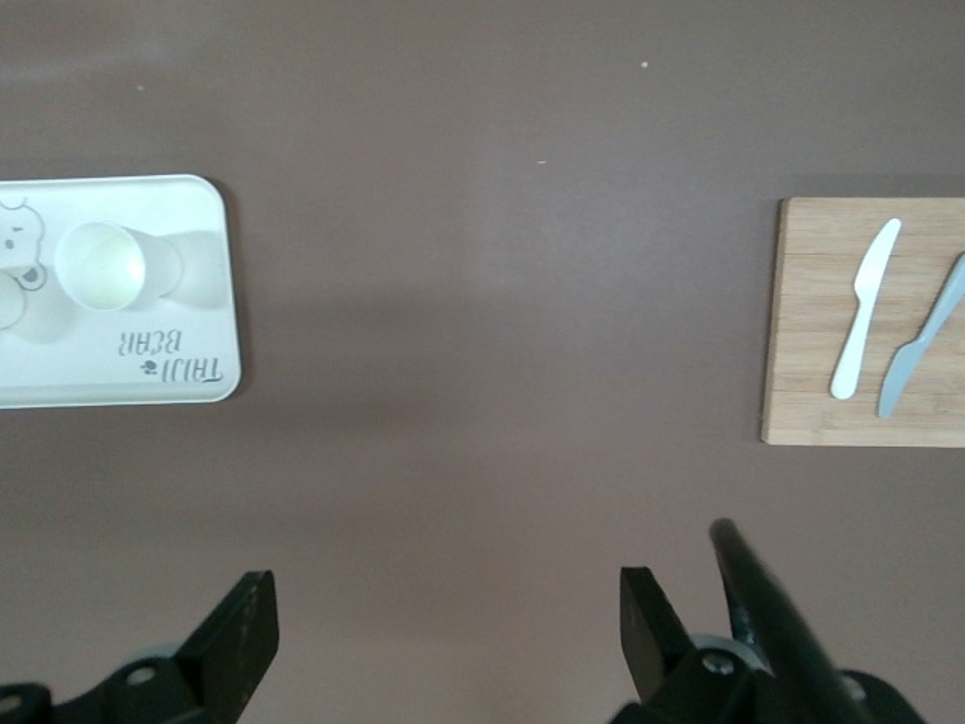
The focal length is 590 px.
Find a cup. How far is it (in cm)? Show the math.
Location: (106, 267)
Endpoints: (118, 225), (118, 308)
Apparent size = 308 - 225 = 83 px
Physical size: about 7.6 cm
Distance = focal length * physical size / apparent size = 590 * 7.6 / 83 = 54.0 cm
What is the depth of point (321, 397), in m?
0.589
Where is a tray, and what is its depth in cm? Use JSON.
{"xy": [198, 323], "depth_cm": 57.7}
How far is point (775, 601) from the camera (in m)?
0.116
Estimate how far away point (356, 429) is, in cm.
59.3
